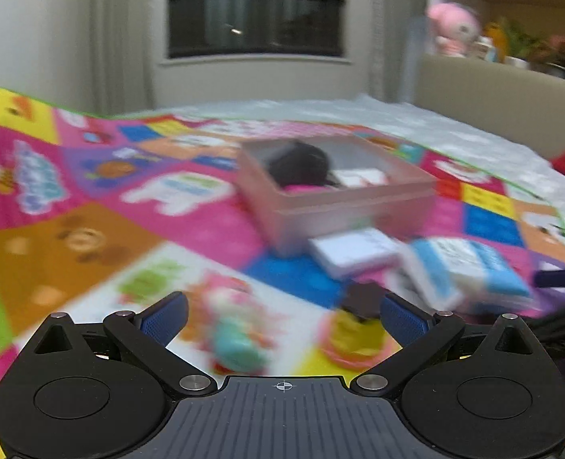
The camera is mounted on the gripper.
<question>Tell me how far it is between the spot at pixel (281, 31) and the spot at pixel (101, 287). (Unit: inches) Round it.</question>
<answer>approx. 92 in</answer>
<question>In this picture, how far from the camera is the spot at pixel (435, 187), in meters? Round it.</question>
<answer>approx. 0.32 m</answer>
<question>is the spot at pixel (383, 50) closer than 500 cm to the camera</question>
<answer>yes</answer>
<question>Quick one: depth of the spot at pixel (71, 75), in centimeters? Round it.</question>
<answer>approx. 139 cm</answer>
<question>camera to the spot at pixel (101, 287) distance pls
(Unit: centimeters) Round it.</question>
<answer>approx. 24 cm</answer>
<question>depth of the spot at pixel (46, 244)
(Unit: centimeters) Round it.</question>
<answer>approx. 29 cm</answer>
